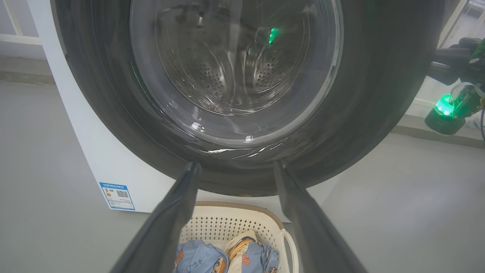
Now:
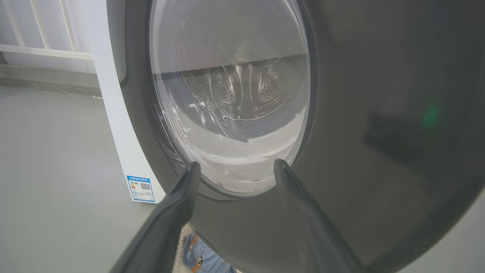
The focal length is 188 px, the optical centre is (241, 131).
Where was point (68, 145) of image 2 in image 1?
[41, 143]
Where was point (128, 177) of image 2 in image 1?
[101, 184]
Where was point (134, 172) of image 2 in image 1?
[108, 177]
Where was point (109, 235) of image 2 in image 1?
[82, 250]
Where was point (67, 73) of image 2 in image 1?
[42, 63]
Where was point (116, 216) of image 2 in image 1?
[91, 227]
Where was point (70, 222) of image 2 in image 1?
[38, 235]
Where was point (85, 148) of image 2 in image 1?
[59, 146]
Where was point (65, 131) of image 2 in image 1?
[38, 127]
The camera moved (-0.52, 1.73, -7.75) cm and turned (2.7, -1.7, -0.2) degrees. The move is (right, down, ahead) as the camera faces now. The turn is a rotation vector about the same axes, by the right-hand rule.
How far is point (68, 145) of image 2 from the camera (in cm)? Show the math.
Match in image 1: (41, 143)
Lens distortion: too large to triangulate
Estimated depth ~ 79.0 cm
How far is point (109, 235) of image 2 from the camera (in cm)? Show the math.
Match in image 1: (82, 250)
Lens distortion: too large to triangulate
Estimated depth ~ 51.0 cm
